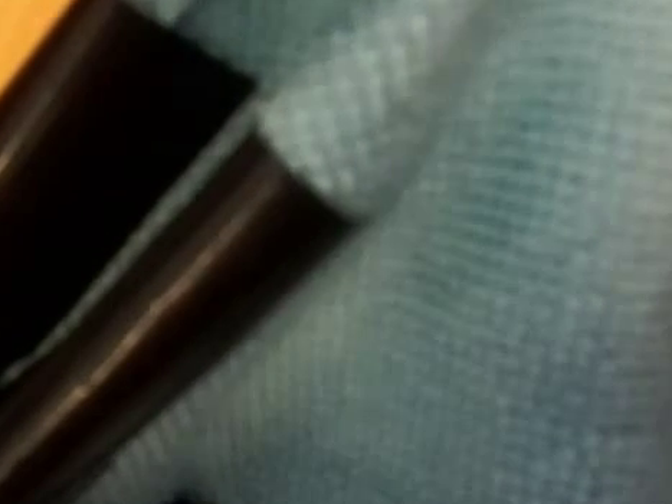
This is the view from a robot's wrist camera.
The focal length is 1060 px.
Looking at this photo, what's the depth of the spot at x=266, y=424? About 5.1 inches.
dist the spot at x=171, y=303 to the spot at x=266, y=424? About 1.1 inches.
Tell me the distance from the viewpoint to the spot at x=112, y=457. About 4.8 inches.
Pick the nearer of the spot at x=258, y=450 and the spot at x=171, y=303. The spot at x=171, y=303.
Looking at this photo, what's the depth of the spot at x=33, y=386? About 4.4 inches.
Depth estimate for the spot at x=117, y=353, please. About 4.3 inches.
How far apart, point to point, are the spot at x=117, y=353 and the spot at x=112, y=457? About 0.7 inches.
Distance of the spot at x=192, y=432 from the lens? About 5.1 inches.
